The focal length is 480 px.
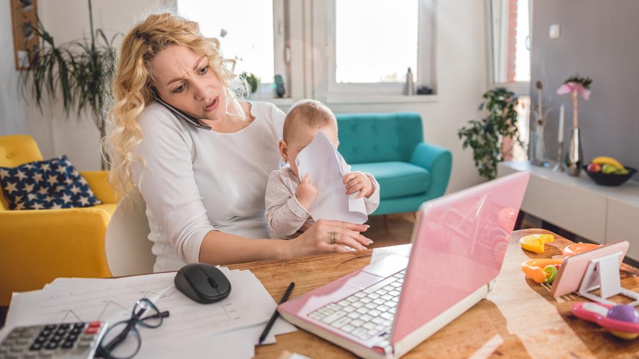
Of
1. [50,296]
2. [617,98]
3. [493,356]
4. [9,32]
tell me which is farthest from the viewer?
[9,32]

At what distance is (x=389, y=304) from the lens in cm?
73

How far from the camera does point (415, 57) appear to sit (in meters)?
4.70

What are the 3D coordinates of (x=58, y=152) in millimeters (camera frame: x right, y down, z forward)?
(-2143, -223, 3977)

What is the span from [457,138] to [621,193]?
90.7 inches

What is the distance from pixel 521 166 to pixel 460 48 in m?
1.70

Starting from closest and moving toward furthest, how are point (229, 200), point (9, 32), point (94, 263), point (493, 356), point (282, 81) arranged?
1. point (493, 356)
2. point (229, 200)
3. point (94, 263)
4. point (9, 32)
5. point (282, 81)

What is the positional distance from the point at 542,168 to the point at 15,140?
3384mm

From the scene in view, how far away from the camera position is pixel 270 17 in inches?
167

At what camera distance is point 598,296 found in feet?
2.61

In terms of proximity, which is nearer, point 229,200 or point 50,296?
point 50,296

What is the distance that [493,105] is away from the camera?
12.6 feet

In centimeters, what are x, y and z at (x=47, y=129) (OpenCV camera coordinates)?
(-219, -40, 390)

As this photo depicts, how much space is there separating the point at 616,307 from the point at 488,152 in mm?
3428

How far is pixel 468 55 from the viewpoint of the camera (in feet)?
15.2

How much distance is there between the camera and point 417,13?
4.61m

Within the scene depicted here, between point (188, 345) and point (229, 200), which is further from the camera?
point (229, 200)

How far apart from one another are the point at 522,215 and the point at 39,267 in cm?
303

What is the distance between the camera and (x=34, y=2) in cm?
368

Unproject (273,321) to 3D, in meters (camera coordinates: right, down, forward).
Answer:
(-0.07, 0.21, 0.71)

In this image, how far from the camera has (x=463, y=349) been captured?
2.10 ft

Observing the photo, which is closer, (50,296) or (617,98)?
(50,296)

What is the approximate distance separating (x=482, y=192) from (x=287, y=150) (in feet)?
2.46
